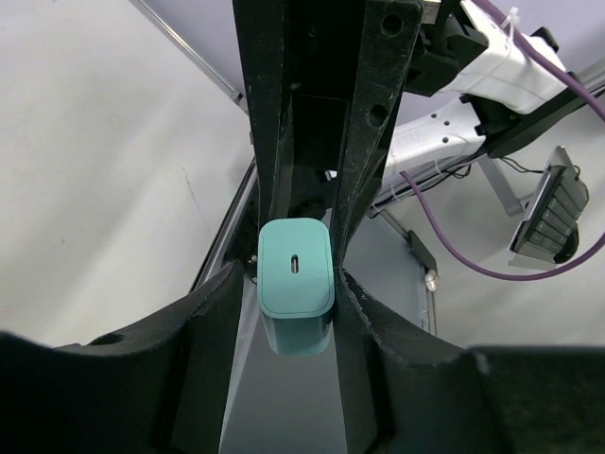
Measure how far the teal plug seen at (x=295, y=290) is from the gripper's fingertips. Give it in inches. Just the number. 0.8
